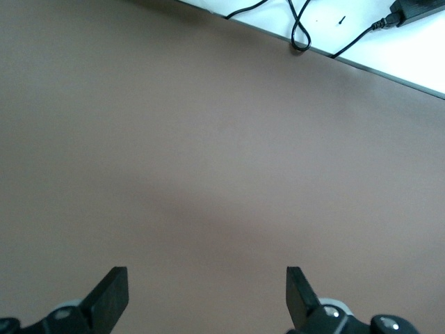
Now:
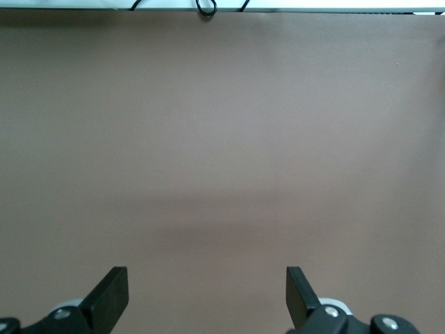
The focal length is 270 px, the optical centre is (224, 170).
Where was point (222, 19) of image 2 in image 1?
[310, 58]
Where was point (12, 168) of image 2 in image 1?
[50, 124]
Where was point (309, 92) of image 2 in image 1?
[371, 164]
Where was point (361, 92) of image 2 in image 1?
[428, 185]
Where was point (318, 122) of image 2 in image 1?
[370, 198]
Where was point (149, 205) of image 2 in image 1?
[165, 213]
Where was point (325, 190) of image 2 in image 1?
[351, 271]
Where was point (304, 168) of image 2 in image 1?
[337, 239]
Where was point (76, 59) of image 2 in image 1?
[154, 45]
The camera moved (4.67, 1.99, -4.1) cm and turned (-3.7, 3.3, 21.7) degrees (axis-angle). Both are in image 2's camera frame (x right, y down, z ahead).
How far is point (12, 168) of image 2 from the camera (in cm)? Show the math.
Match in image 1: (50, 124)
Lens distortion: small
Without the rotation = (50, 124) rotated by (3.7, -3.3, -21.7) degrees = (18, 178)
Disparity in y = 178 − 168 = 10 px
Pixels from centre = 178 − 170 = 8 px
Depth = (focal length × move down − pixels from centre × move ahead) ÷ disparity = (270 × 1.99 − 8 × (-4.1)) ÷ 10 = (537.3 − (-32.8)) ÷ 10 = 570.1 ÷ 10 = 57.0 cm
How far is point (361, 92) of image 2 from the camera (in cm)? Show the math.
Match in image 1: (428, 185)
Lens distortion: small
Without the rotation = (428, 185) rotated by (3.7, -3.3, -21.7) degrees = (395, 97)
Disparity in x = 395 − 361 = 34 px
Pixels from centre = 395 − 224 = 171 px
Depth = (focal length × move right − pixels from centre × move ahead) ÷ disparity = (270 × 4.67 − 171 × (-4.1)) ÷ 34 = (1260.9 − (-701.1)) ÷ 34 = 1962 ÷ 34 = 57.7 cm
